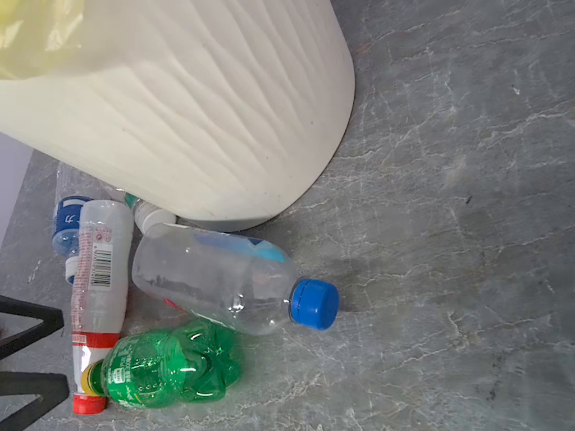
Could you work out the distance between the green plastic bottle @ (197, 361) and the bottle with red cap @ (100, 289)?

0.162 m

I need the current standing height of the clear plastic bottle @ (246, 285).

0.065 m

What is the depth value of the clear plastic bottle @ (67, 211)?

0.434 m

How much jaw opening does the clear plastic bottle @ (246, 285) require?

0.062 m

